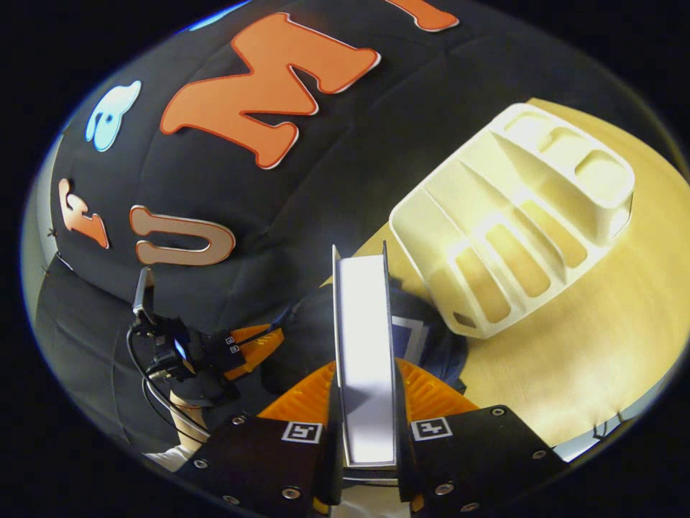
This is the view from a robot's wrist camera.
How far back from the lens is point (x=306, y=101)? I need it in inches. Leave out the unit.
13
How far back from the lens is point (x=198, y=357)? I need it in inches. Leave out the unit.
8
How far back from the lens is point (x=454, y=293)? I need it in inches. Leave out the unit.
15
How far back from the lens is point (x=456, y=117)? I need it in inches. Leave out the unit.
16
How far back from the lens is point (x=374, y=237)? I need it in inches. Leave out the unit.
28
